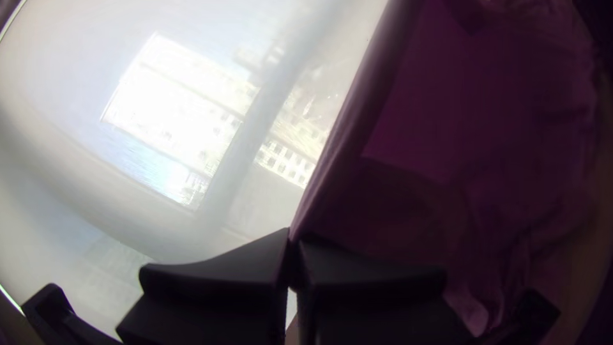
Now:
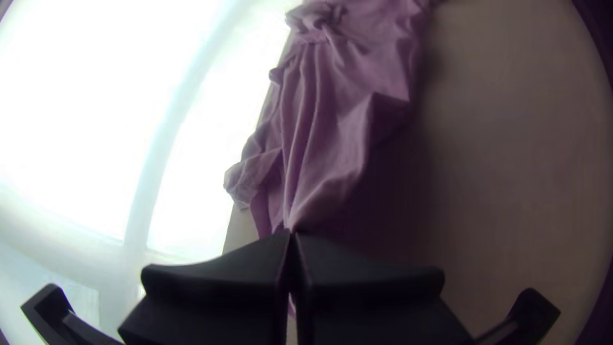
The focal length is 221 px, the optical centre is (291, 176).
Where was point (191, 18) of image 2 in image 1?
out of view
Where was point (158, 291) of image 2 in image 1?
on the gripper
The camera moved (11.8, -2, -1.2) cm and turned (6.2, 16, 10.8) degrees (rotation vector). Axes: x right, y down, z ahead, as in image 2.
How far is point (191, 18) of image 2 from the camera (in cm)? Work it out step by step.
Match in image 1: out of view, so can't triangulate
Estimated depth ≈ 49.4 cm
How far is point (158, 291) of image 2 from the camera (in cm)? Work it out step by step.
Match in image 1: it moves with the camera, so can't triangulate
Estimated depth ≈ 3.8 cm
